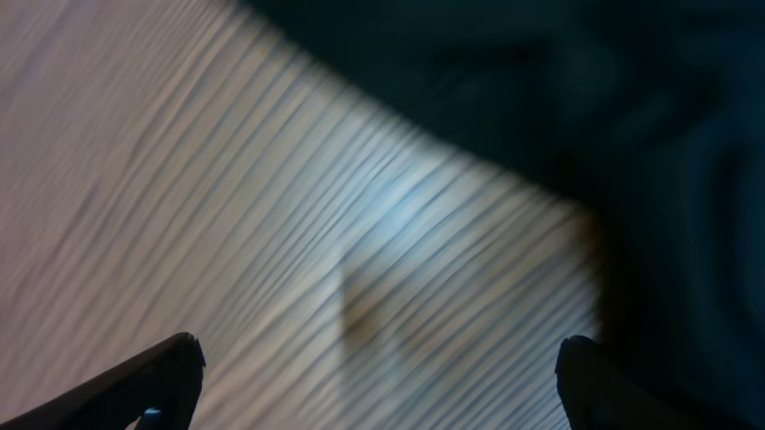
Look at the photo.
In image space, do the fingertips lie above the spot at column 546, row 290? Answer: no
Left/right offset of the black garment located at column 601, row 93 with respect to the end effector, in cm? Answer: right: 9.1 cm
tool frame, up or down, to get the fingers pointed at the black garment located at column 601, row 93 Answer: up
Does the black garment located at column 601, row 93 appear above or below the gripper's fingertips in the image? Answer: above
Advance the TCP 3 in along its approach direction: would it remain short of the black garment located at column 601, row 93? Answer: yes
